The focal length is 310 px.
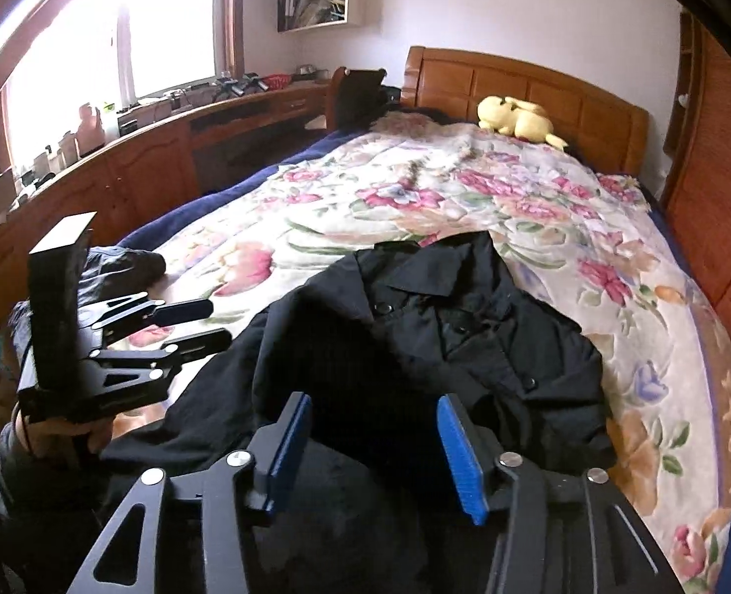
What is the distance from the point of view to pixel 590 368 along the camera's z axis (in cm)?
29.8

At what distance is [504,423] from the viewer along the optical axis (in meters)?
0.25

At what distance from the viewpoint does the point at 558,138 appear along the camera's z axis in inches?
45.09

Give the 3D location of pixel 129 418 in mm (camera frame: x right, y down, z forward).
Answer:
(-252, 123, 244)

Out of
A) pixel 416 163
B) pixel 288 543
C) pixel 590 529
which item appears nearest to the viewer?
pixel 590 529

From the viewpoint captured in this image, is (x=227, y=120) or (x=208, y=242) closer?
(x=208, y=242)

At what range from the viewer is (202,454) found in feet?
0.70

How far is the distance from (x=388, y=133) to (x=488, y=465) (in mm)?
1423

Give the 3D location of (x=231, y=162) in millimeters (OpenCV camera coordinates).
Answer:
(-653, -660, 1341)

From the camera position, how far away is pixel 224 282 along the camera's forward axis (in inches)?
16.41

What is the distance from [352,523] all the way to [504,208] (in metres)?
0.69

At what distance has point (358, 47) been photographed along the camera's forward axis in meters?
1.60

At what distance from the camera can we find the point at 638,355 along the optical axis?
1.042ft

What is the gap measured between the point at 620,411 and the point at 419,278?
0.34 meters

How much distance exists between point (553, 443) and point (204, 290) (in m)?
0.46

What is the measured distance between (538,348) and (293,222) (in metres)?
0.46

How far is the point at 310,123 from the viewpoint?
1559mm

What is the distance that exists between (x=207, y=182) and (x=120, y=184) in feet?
1.52

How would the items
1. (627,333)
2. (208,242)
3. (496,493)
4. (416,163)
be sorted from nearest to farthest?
(496,493) → (627,333) → (208,242) → (416,163)

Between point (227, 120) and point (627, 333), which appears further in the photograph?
point (227, 120)

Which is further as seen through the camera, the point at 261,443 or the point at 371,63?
the point at 371,63

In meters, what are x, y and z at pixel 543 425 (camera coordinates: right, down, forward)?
(0.173, 0.122, 0.251)

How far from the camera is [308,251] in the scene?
48.7 centimetres
